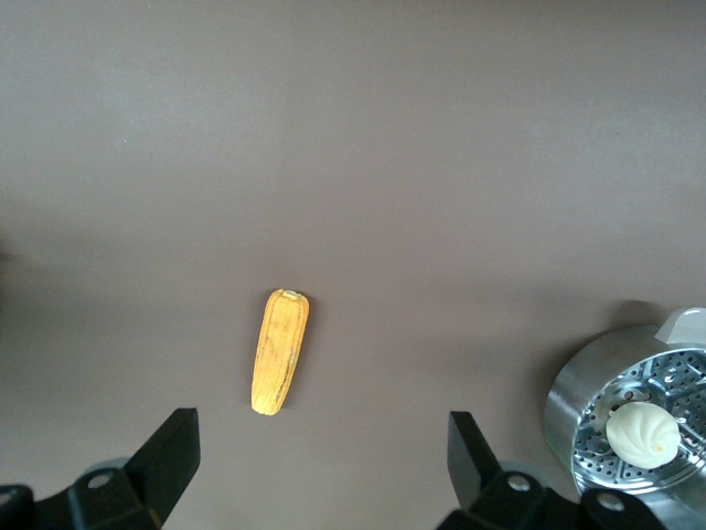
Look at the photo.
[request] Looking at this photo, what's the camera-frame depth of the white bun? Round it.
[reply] I'd say 0.50 meters.
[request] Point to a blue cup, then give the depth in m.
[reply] I can't tell, because I don't see any blue cup.
